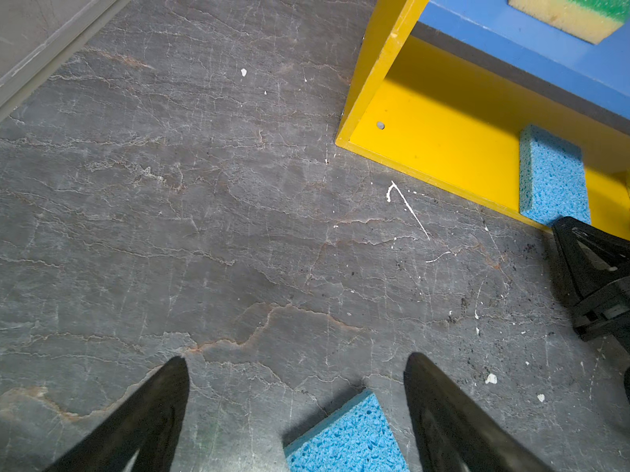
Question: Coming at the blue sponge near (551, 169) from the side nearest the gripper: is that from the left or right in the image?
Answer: Left

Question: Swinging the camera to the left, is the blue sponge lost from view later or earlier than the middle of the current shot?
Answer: Earlier

